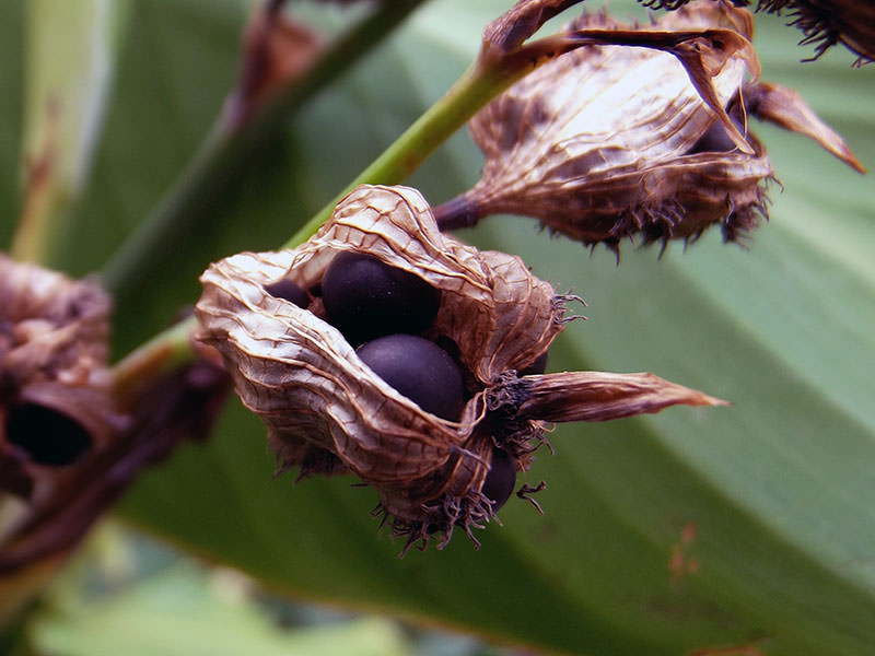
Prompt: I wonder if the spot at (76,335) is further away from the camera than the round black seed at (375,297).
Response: yes

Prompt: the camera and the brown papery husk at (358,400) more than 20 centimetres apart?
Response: no

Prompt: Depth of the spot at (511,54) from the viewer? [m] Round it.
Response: 0.08 metres

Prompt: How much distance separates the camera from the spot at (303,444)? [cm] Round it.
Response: 8 centimetres

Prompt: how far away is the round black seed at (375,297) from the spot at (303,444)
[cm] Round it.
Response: 1 centimetre

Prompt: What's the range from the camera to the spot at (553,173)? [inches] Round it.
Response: 3 inches

